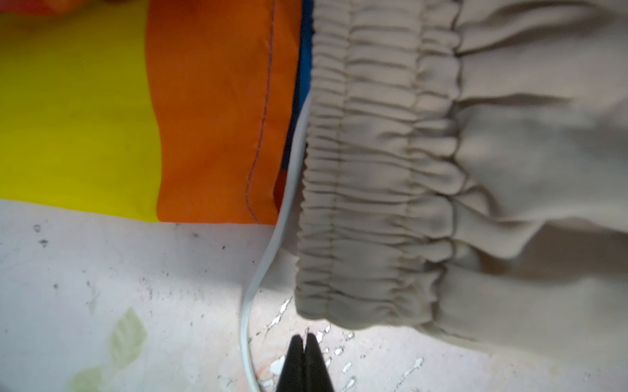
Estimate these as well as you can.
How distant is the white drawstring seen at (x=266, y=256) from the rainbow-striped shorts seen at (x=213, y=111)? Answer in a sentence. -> Measured in 3D, the distance from the rainbow-striped shorts seen at (x=213, y=111) to the white drawstring seen at (x=266, y=256) is 0.063 meters.
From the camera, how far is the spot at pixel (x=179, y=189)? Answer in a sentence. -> The spot at pixel (x=179, y=189) appears at a camera distance of 0.087 meters.
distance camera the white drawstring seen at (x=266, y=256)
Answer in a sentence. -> From the viewpoint of this photo, the white drawstring seen at (x=266, y=256) is 0.109 meters away.
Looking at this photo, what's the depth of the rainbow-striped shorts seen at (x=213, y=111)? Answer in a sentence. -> The rainbow-striped shorts seen at (x=213, y=111) sit 0.080 meters from the camera.
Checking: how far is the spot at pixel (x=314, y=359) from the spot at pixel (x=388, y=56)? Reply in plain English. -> Straight-line distance, the spot at pixel (x=314, y=359) to the spot at pixel (x=388, y=56): 0.095 meters.
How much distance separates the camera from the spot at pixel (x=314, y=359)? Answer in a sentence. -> The scene depth at the spot at pixel (x=314, y=359) is 0.074 meters.
